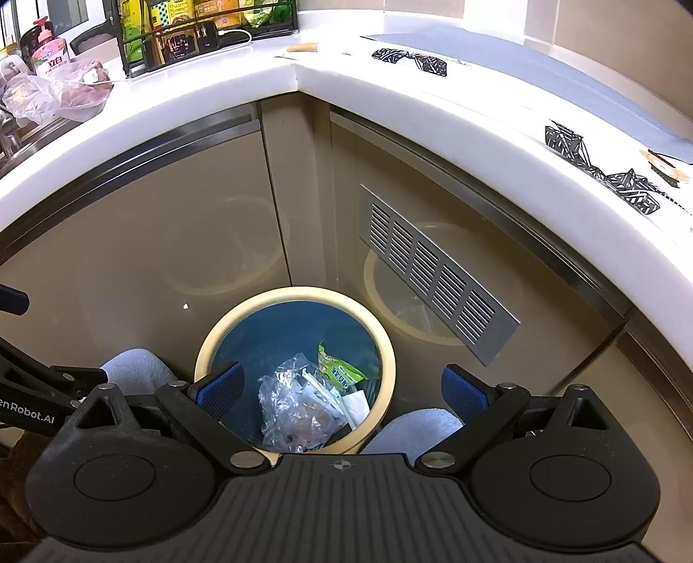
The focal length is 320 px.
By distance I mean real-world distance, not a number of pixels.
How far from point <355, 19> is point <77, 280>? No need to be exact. 64 cm
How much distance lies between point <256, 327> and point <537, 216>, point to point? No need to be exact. 43 cm
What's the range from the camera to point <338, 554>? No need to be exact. 4 cm
